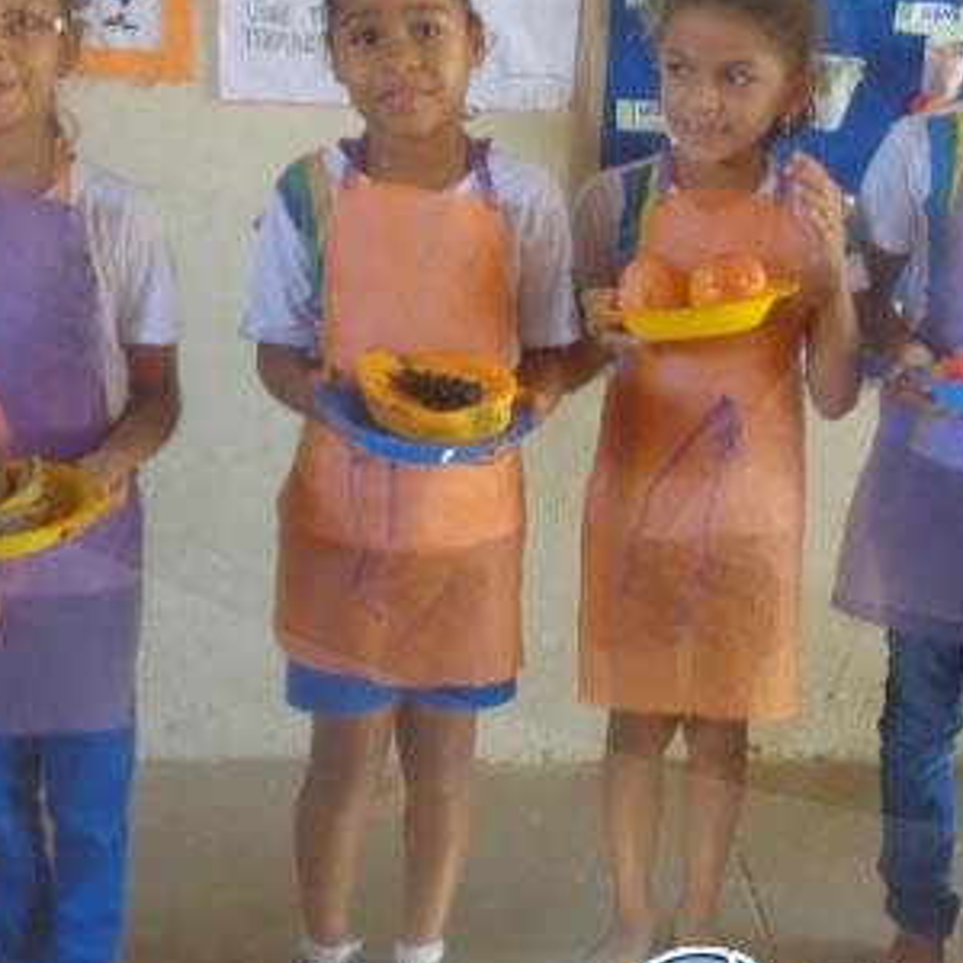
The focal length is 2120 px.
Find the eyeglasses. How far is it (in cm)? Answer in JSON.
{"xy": [4, 20], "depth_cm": 190.3}
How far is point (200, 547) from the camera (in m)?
2.239
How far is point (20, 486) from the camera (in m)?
1.998
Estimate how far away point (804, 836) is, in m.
2.720
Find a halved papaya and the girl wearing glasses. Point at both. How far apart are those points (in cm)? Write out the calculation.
Halved papaya: pixel (438, 396), depth: about 199.2 cm
Girl wearing glasses: pixel (52, 377), depth: about 200.5 cm
Difference across the image: about 36.5 cm
Depth difference = 200.5 - 199.2 = 1.3 cm
Straight-line distance = sqrt(difference across the image^2 + depth difference^2) = sqrt(36.5^2 + 1.3^2) = 36.5 cm
